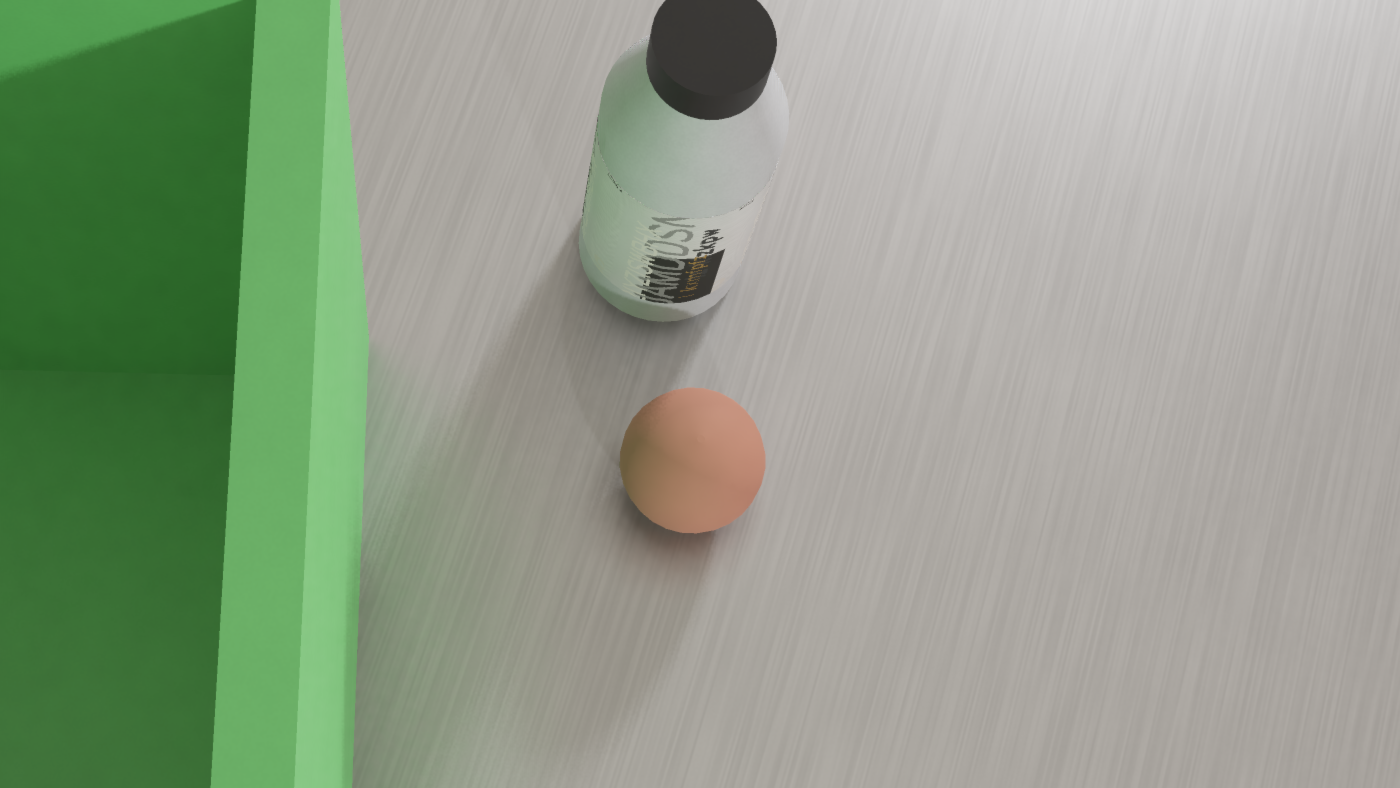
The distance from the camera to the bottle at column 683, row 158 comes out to 52 cm.
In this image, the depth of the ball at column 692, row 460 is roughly 56 cm.
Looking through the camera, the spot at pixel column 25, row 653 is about 56 cm away.
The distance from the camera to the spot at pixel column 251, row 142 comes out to 38 cm.
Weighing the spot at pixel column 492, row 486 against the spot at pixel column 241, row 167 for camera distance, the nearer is the spot at pixel column 241, row 167.
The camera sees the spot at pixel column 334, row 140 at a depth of 42 cm.
